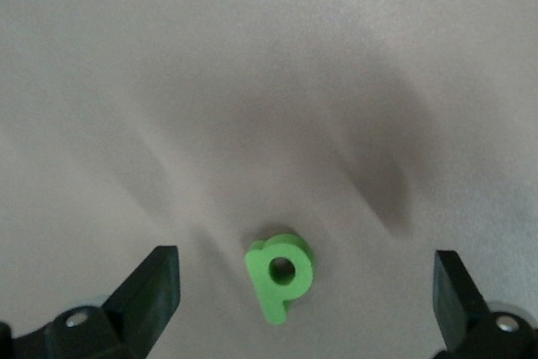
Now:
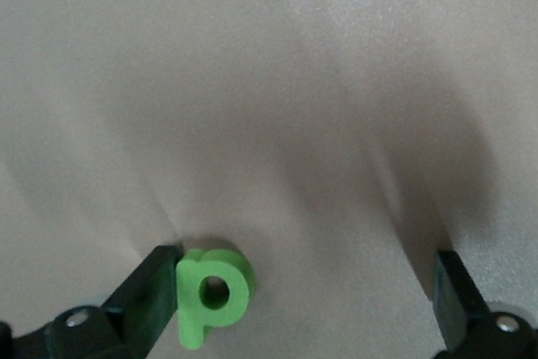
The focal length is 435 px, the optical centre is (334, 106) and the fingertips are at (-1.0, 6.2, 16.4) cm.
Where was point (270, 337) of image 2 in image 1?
[340, 303]
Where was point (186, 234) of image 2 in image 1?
[241, 222]
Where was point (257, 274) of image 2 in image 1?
[317, 250]
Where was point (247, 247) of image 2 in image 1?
[302, 230]
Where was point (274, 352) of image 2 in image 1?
[347, 314]
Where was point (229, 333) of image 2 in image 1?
[307, 303]
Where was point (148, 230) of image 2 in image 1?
[203, 219]
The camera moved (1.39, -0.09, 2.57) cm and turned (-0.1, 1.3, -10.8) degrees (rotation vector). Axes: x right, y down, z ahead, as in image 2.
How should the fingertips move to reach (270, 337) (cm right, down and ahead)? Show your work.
Same point in image 1: (340, 303)
Lens distortion: small
Without the rotation = (340, 303) rotated by (0.1, -1.3, 10.8) degrees = (293, 299)
Shift in y = 299 − 337 = -38 px
Pixels from centre = 299 − 106 = 193 px
Depth = (focal length × move down − pixels from centre × move ahead) ÷ shift = (435 × (-0.09) − 193 × 2.57) ÷ (-38) = (-39.15 − 496.01) ÷ (-38) = -535.16 ÷ (-38) = 14.1 cm
Right of the camera = (x − centre x) × depth ÷ focal length = (270 − 334) × 14.1 ÷ 435 = -2.1 cm
Down from the camera = (y − centre y) × depth ÷ focal length = (337 − 106) × 14.1 ÷ 435 = 7.5 cm
From the fingertips = (right, down, depth) − fingertips = (-2.1, 7.5, 14.1) − (-1.0, 6.2, 16.4) = (-1.1, 1.3, -2.3) cm
Between the fingers? maybe
